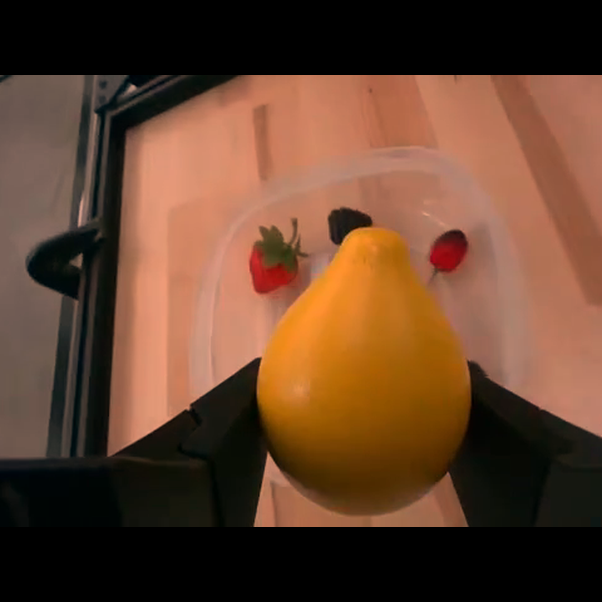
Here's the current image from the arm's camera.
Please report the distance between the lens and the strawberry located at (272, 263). 9.5 inches
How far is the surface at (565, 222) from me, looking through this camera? 8.5 inches
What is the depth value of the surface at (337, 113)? 12.0 inches
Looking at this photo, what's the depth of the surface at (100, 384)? 11.9 inches
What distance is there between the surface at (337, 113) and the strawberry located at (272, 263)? 5.6 inches
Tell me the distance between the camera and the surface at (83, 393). 11.6 inches
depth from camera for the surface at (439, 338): 3.0 inches
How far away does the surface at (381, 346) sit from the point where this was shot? 2.8 inches
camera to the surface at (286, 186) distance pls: 11.8 inches
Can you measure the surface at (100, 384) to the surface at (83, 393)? 0.5 inches
